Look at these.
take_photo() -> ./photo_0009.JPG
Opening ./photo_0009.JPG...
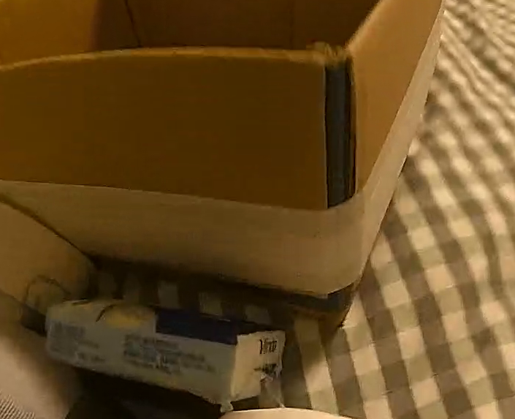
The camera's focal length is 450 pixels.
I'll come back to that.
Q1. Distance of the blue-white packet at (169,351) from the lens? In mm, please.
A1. 124mm.

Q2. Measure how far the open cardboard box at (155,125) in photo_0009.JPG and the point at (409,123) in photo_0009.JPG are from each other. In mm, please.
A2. 110mm.

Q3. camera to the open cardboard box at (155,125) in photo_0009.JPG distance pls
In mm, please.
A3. 109mm.

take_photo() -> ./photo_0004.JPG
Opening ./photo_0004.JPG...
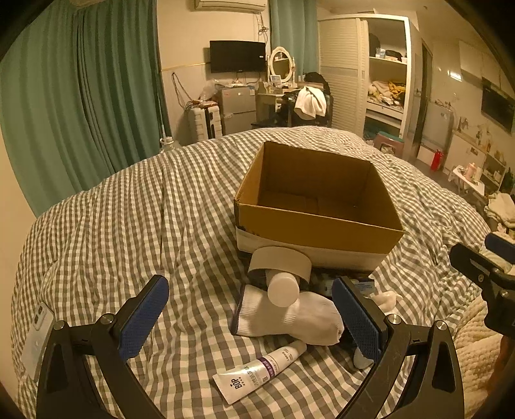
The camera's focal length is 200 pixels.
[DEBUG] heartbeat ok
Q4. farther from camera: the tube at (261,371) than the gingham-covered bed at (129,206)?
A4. No.

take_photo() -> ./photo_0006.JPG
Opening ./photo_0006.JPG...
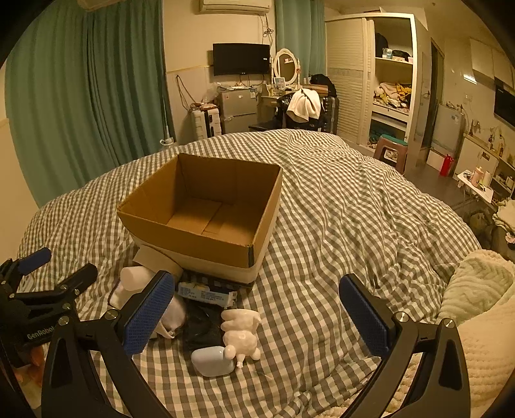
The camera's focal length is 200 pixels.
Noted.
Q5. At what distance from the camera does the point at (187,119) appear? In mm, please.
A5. 2098mm.

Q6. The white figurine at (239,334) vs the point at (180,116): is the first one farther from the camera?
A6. No.

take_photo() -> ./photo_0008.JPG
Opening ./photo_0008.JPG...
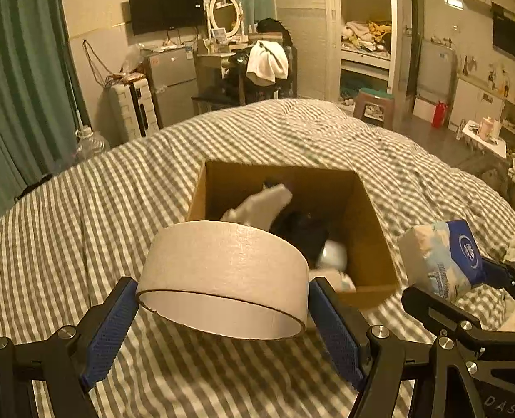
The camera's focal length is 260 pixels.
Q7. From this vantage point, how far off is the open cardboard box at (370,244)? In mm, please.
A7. 292mm.

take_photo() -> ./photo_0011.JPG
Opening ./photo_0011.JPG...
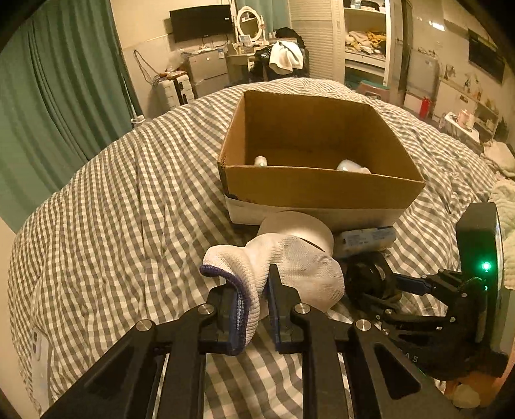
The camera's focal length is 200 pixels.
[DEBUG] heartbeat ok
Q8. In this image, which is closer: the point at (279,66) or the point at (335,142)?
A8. The point at (335,142).

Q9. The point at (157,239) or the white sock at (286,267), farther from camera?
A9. The point at (157,239).

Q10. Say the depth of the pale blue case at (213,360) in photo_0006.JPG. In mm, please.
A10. 182mm.

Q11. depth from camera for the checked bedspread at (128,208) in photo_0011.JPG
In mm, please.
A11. 311mm.

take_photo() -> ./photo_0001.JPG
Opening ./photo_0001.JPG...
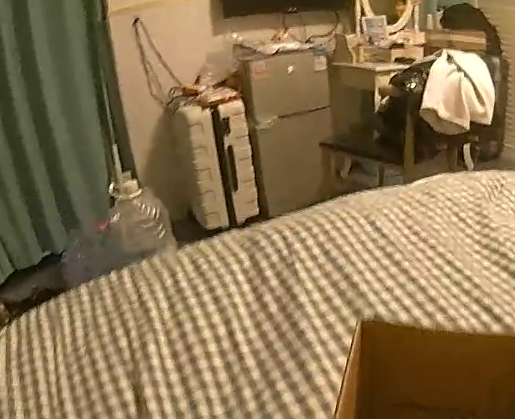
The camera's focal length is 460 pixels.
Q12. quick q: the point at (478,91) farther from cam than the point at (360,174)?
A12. No.

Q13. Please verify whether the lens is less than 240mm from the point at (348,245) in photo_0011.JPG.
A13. Yes.

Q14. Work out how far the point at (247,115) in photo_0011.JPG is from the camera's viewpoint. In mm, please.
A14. 291mm.

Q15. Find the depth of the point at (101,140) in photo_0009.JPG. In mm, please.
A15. 120mm.

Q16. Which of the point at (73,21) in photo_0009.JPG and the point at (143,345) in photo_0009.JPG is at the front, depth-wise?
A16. The point at (143,345) in photo_0009.JPG.

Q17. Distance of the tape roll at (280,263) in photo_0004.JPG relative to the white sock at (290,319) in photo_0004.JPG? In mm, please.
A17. 66mm.

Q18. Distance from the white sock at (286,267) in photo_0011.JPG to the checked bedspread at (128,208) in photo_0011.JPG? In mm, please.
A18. 313mm.

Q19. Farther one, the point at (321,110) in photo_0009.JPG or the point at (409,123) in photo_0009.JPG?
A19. The point at (409,123) in photo_0009.JPG.

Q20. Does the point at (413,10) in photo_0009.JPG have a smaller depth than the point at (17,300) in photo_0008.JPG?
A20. Yes.

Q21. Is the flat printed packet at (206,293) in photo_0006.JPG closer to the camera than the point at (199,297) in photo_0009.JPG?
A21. No.

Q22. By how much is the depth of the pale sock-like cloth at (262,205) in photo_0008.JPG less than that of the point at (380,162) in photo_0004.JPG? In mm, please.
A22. 267mm.

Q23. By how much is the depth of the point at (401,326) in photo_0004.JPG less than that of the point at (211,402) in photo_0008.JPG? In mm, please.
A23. 139mm.

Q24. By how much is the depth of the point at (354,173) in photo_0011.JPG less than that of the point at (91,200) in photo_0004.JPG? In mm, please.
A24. 269mm.

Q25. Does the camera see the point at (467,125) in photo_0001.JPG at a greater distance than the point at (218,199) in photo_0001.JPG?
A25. No.

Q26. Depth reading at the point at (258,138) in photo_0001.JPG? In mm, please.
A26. 2122mm.

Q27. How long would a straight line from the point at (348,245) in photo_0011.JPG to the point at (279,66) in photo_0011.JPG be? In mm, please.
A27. 1484mm.

